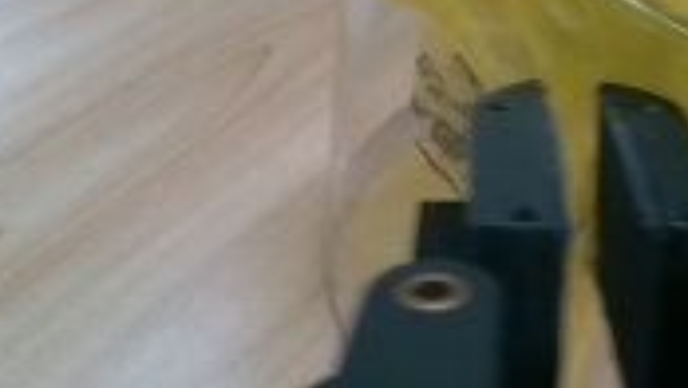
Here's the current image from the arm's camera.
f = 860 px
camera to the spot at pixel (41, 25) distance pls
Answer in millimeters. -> 282 mm
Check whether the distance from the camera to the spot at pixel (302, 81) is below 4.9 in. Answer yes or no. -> no
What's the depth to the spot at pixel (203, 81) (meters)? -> 0.276 m
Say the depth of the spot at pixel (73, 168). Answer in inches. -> 10.0 in
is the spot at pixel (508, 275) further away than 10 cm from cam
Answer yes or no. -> no
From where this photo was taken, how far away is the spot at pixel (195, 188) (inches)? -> 10.0 in
